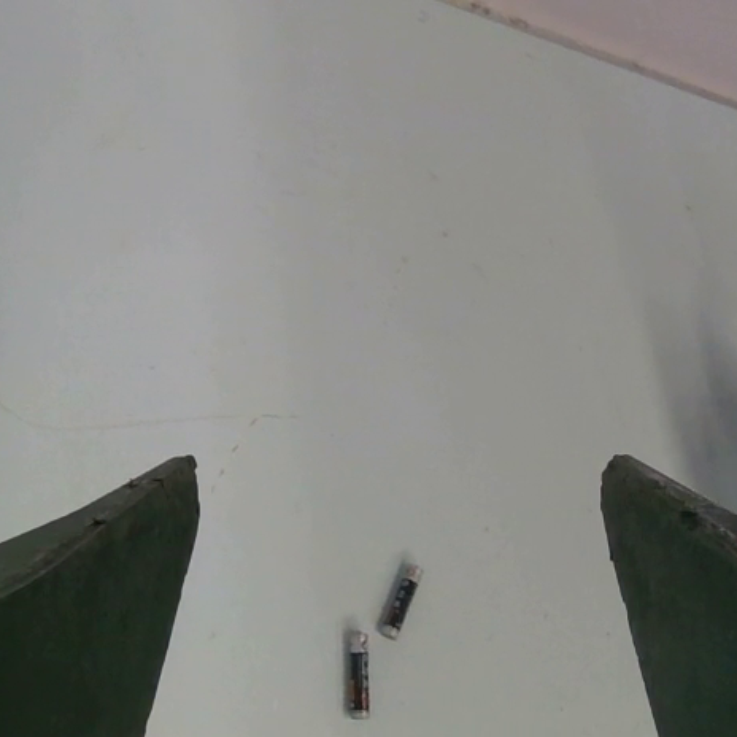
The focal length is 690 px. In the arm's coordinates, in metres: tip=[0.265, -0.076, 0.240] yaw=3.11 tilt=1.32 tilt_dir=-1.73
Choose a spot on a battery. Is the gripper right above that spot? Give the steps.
Battery: at (409, 575)
Where the gripper would land: (190, 589)
Error right in the image ≈ 0.124 m
Error up in the image ≈ 0.014 m
Image right, in the arm's axes = (cos(yaw), sin(yaw)) = (cos(3.11), sin(3.11)) = (-1.000, 0.032)
Image up, in the arm's axes = (-sin(yaw), cos(yaw)) = (-0.032, -1.000)
Move = error right × image right + error up × image up = 0.124 × (-1.000, 0.032) + 0.014 × (-0.032, -1.000) = (-0.124, -0.010) m
New position = tip + move = (0.265, -0.076) + (-0.124, -0.010) = (0.141, -0.086) m
Distance to move = √((-0.124)² + (-0.010)²) = 0.124 m
Lined up (within 0.02 m)? 0.124 ≥ 0.02, so no
